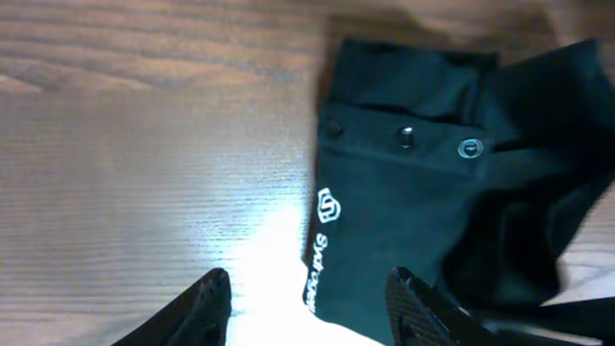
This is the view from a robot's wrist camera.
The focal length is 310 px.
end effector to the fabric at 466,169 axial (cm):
10.4
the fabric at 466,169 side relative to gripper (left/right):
right
